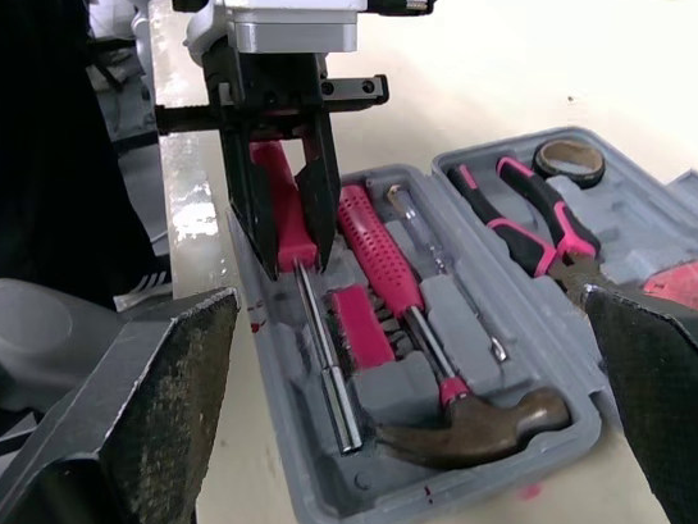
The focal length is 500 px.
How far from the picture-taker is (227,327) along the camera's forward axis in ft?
0.325

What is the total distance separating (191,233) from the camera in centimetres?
29.7

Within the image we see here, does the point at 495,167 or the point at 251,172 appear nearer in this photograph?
the point at 251,172

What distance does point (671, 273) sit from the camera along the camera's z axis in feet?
0.782

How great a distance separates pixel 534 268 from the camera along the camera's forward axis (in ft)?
0.820

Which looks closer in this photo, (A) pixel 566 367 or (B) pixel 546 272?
(A) pixel 566 367

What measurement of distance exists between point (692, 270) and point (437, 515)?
0.174m

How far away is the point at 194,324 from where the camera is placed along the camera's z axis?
3.14 inches

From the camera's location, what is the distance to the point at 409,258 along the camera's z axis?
267 mm

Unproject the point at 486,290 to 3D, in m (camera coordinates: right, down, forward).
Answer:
(0.065, 0.013, 0.239)

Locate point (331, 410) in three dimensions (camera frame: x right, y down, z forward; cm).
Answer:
(-0.7, 5.8, 19.7)

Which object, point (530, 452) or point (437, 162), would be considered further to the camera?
point (437, 162)

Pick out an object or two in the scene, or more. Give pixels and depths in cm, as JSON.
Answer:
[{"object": "pliers", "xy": [556, 214], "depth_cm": 27.5}, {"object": "hammer", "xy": [402, 297], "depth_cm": 23.8}]

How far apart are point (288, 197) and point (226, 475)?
128 millimetres

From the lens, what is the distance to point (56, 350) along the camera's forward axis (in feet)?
1.121

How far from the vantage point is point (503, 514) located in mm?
181

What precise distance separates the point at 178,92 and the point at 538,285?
1.189ft

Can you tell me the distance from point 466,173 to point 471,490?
7.56 inches
